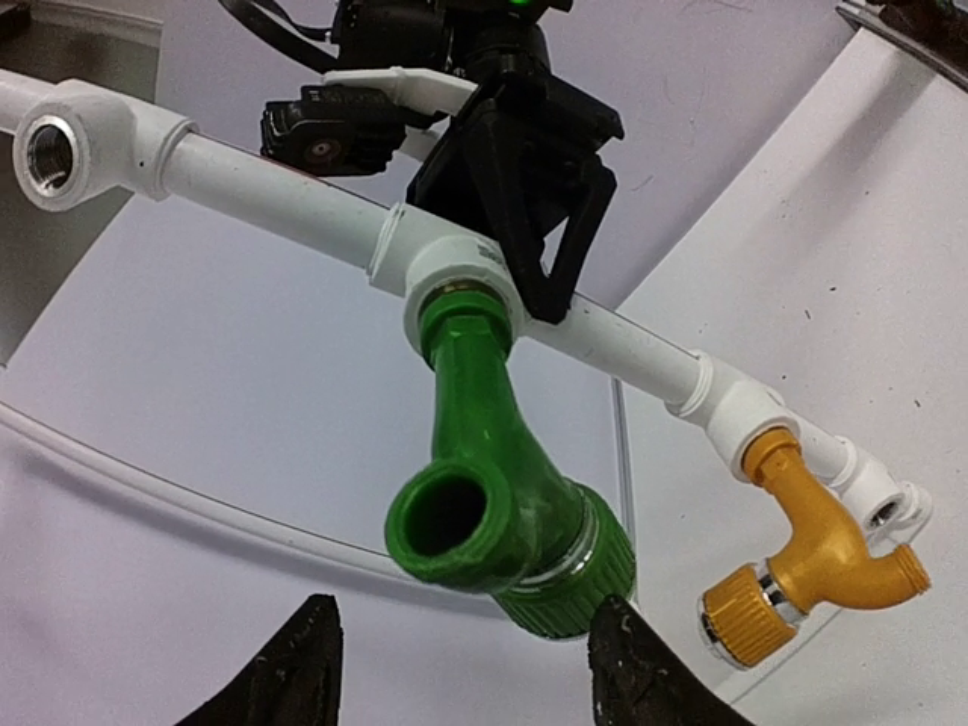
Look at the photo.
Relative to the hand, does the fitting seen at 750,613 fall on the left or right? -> right
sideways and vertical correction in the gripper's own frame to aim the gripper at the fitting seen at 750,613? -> right by 3.9 inches, then down by 2.4 inches
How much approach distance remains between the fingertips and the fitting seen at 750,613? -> ~1.3 inches
